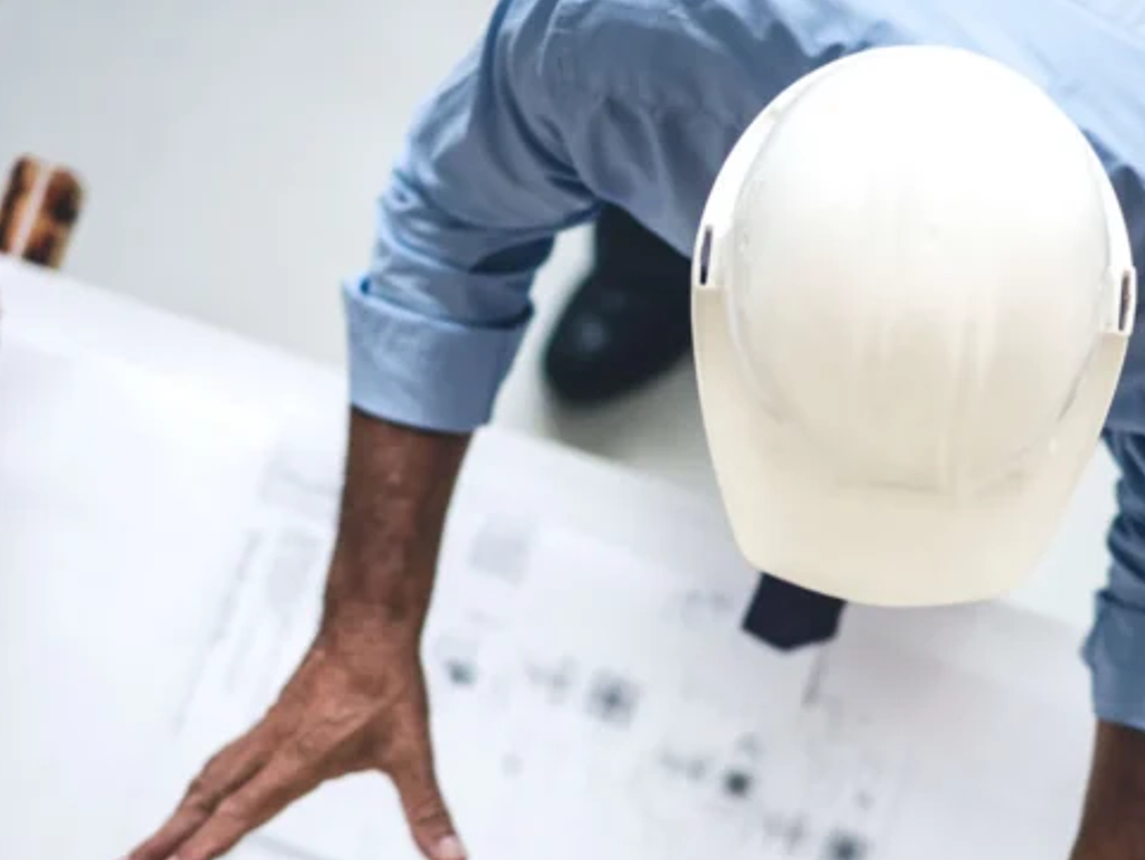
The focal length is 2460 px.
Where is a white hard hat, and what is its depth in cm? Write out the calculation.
Location: (908, 326)
Edge pixels: (884, 602), (932, 48)
Apparent size = √((932 − 884)² + (602 − 48)²) = 556 px
Physical size ≈ 25.8 cm
Depth = focal length × physical size / apparent size = 2460 × 25.8 / 556 = 114.2 cm
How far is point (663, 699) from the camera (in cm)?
168.1
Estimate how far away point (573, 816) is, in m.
1.666
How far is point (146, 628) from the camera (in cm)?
166.7
